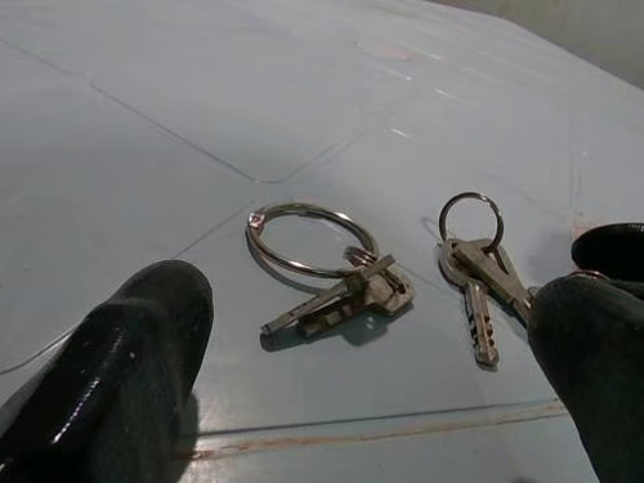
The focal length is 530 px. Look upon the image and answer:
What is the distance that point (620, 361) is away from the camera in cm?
7.4

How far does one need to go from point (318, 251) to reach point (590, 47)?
2.885ft

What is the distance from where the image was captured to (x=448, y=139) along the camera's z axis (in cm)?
28.9

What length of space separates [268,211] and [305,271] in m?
0.034

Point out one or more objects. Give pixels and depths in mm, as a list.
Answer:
- ringed keys (389, 293): 152 mm

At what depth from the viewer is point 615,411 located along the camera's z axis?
75 mm

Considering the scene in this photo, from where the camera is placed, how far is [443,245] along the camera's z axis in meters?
0.183

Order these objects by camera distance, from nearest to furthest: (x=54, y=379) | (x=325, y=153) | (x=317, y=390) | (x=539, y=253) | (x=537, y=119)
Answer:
(x=54, y=379) < (x=317, y=390) < (x=539, y=253) < (x=325, y=153) < (x=537, y=119)

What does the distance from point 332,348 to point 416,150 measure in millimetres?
157

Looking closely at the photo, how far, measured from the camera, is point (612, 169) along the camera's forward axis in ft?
1.021

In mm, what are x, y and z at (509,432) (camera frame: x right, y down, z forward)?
(45, 46, 124)

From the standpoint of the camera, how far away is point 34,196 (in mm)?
158

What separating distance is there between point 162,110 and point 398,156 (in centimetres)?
11.0

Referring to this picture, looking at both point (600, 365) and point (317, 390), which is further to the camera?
point (317, 390)

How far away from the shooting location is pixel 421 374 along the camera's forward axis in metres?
0.134

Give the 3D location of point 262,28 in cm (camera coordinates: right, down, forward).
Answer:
(-4.6, -16.4, 40.5)

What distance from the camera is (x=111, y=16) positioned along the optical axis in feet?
1.127

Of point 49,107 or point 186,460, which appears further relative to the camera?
point 49,107
